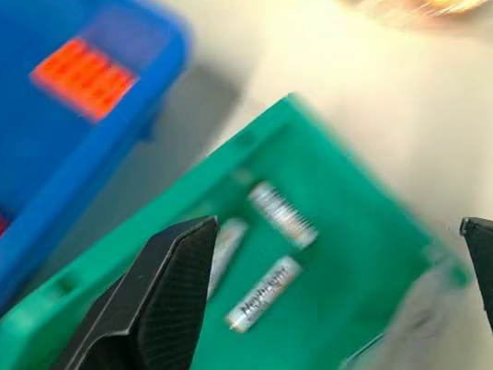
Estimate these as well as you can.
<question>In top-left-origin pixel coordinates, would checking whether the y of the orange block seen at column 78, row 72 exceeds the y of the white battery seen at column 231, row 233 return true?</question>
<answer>no</answer>
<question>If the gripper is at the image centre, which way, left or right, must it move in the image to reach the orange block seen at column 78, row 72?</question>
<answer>left</answer>
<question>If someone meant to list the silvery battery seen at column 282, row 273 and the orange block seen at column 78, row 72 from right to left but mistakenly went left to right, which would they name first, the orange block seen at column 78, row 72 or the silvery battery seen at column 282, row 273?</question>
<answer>the orange block</answer>
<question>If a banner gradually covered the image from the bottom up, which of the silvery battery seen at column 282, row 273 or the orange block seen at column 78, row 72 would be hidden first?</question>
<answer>the silvery battery</answer>
